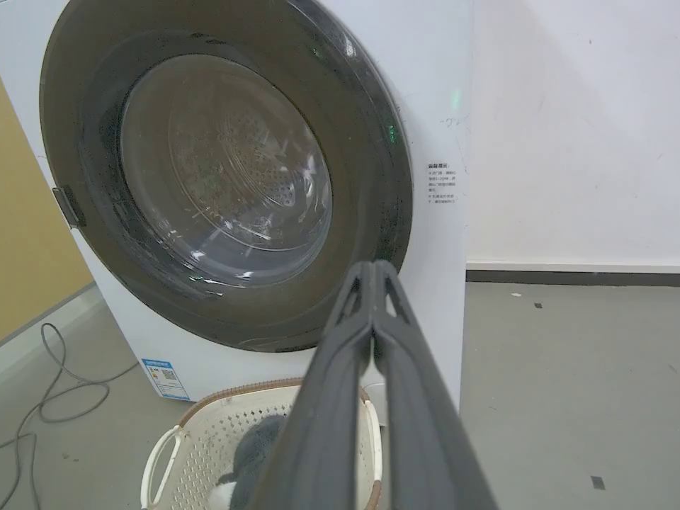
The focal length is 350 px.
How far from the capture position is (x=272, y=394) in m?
0.59

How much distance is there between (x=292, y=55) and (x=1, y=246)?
3.509 ft

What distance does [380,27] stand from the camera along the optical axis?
0.33 metres

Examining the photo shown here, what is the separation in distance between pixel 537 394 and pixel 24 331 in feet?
4.42

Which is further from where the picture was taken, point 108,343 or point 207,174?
point 108,343

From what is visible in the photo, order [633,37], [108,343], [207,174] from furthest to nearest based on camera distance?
[108,343], [633,37], [207,174]

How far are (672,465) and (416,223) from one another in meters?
0.58

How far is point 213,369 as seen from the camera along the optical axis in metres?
0.66

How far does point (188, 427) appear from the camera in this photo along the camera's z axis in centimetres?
55.0

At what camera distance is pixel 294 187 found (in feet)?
1.59

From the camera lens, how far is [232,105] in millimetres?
439

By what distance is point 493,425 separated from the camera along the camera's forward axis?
62.0 centimetres

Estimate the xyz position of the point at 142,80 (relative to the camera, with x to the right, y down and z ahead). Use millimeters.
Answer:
(-238, -211, 429)

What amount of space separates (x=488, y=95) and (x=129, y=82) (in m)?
0.70

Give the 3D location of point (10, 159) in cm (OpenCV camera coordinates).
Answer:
(-87.8, -25.6, 95.1)

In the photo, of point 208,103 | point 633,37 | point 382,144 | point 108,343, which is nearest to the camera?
point 382,144

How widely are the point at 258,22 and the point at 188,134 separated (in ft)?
0.69

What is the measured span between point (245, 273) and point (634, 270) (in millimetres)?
978

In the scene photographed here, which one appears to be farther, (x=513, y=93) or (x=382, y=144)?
(x=513, y=93)

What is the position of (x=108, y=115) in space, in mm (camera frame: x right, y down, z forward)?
(-292, -177, 452)

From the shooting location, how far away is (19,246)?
39.25 inches

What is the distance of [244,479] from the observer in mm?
497

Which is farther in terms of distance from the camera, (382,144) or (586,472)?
(586,472)
